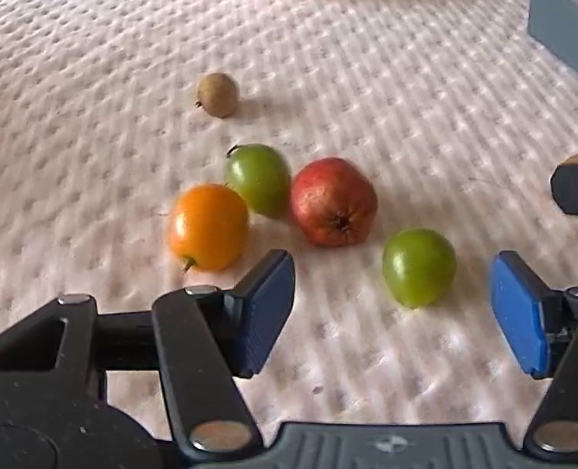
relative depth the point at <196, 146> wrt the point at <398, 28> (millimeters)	-78
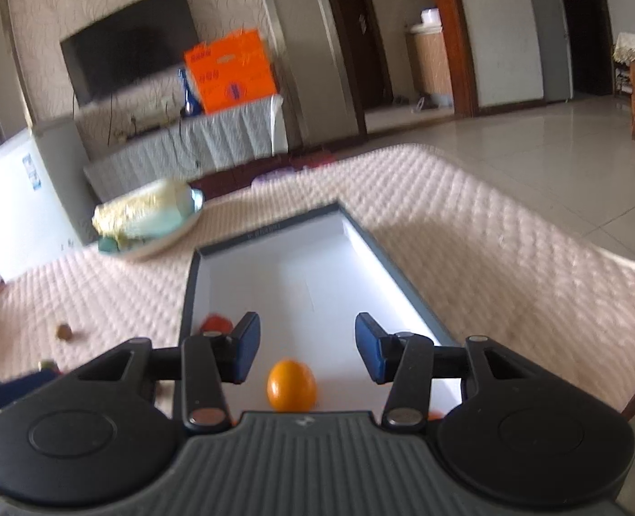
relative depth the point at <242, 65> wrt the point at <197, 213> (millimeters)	981
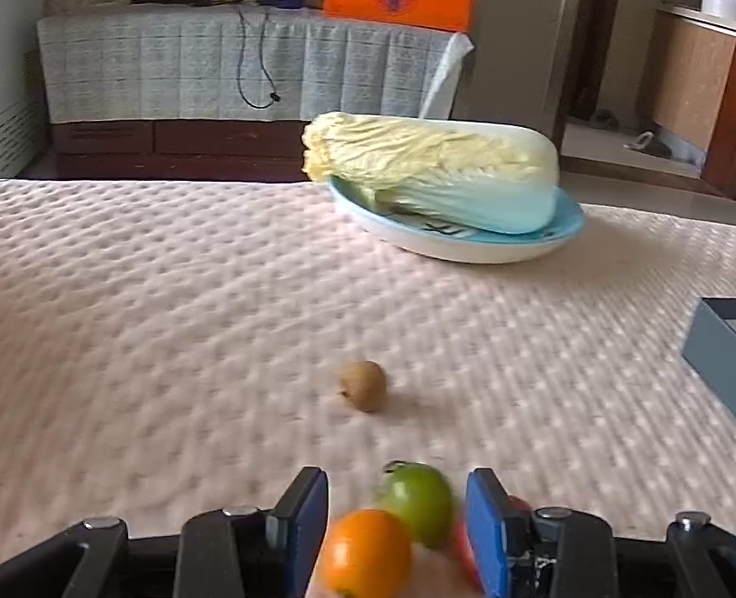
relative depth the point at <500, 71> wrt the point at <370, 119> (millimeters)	1617
